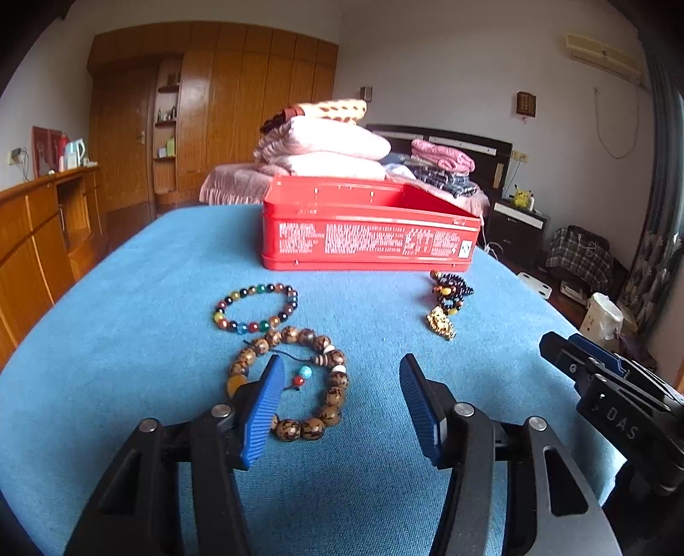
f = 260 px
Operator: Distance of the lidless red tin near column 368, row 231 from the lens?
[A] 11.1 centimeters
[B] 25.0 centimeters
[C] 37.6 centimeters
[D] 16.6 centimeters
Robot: [B]
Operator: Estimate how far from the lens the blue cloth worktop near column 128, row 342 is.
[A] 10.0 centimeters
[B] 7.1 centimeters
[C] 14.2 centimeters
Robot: [C]
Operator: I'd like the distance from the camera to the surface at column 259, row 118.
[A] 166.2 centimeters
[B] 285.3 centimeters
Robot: [B]
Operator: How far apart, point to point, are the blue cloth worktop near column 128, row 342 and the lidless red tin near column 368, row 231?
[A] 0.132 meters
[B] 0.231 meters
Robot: [B]
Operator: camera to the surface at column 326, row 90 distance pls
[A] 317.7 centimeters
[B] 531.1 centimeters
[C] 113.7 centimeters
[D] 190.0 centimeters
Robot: [A]
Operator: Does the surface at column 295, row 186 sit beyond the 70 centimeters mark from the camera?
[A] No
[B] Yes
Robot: [A]
